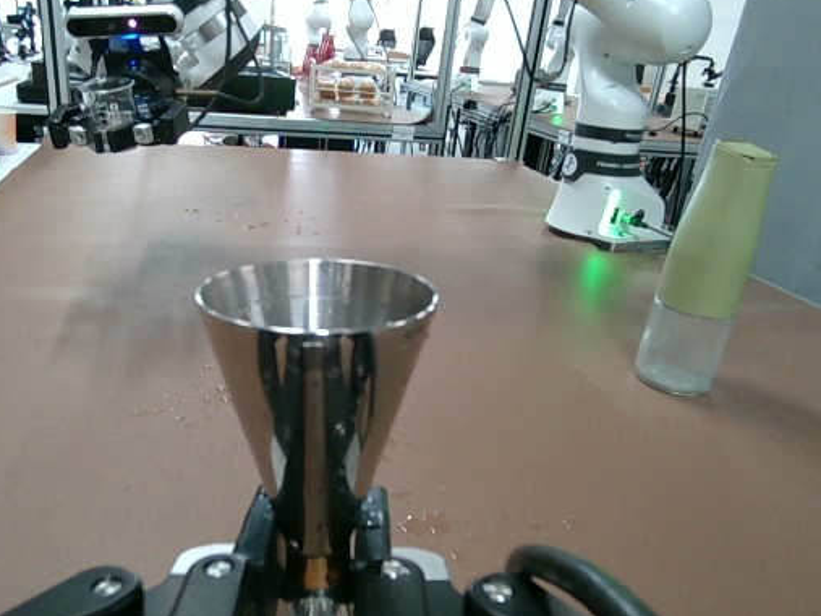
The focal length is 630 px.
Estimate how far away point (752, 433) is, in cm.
55.4
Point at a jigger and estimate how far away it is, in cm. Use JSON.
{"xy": [316, 339], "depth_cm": 10.6}
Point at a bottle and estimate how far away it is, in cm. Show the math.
Position in the image: (713, 250)
Endpoints: (668, 392), (746, 143)
Size in pixels = sqrt((746 - 668)^2 + (392 - 143)^2) = 261 px
True size: about 23.7 cm
Distance = focal length * true size / size in pixels = 630 * 23.7 / 261 = 57.2 cm
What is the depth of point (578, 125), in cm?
104.1
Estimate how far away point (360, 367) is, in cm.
11.0
